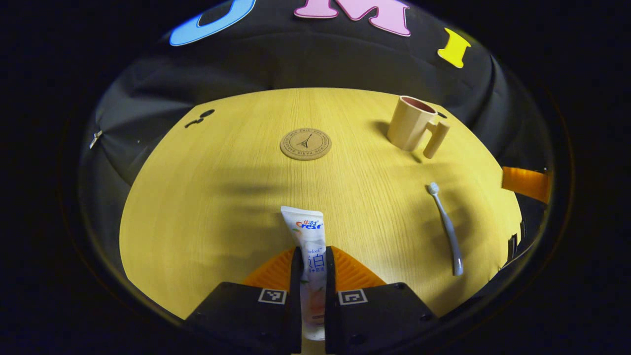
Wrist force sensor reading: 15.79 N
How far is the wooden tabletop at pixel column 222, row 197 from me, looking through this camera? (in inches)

7.9 in.

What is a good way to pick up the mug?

Grip it by its handle.

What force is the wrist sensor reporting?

The wrist sensor is reporting 15.79 N.

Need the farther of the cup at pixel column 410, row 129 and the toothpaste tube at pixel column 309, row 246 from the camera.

The cup.

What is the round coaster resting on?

The round coaster is on the wooden table.

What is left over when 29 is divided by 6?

The remainder is 5.

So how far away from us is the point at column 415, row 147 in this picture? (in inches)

10.4 in.

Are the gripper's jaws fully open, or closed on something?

The gripper is closed on a tube.

